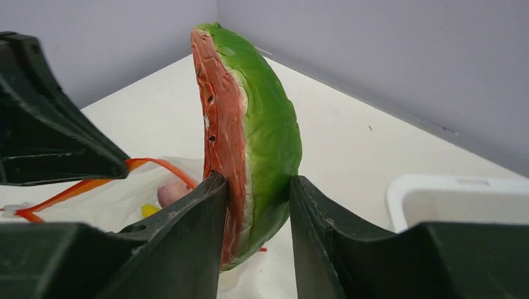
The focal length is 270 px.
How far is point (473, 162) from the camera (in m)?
0.518
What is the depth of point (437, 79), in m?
0.549
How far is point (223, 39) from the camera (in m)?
0.123
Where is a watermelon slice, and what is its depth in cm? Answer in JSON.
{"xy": [252, 139], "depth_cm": 11.5}
